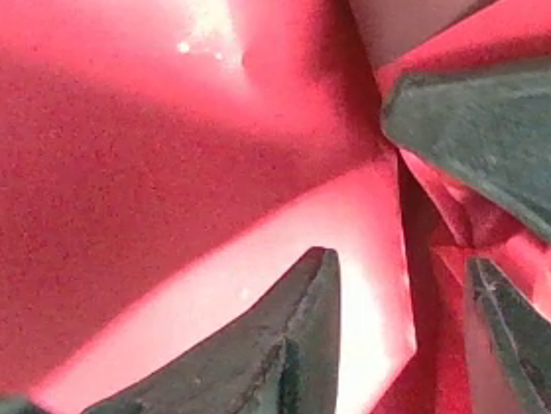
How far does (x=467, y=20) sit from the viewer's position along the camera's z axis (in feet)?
0.422

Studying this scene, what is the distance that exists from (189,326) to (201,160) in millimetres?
35

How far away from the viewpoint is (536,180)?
134 millimetres

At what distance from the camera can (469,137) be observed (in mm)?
134

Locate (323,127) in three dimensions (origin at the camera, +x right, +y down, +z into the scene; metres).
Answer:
(0.010, -0.017, 0.161)

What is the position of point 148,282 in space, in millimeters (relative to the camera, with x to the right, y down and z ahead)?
(-24, 15, 158)

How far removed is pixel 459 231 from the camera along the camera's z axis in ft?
0.515

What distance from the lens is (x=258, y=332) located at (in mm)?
104

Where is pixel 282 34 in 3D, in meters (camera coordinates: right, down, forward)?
(0.002, -0.034, 0.151)

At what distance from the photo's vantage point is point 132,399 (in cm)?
8.3

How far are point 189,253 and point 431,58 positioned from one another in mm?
62

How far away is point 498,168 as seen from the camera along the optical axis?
0.444 ft

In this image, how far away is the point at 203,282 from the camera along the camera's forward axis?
0.529 ft

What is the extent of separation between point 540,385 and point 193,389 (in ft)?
0.121

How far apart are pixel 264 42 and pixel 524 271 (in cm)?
6.8

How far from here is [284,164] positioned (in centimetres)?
15.8
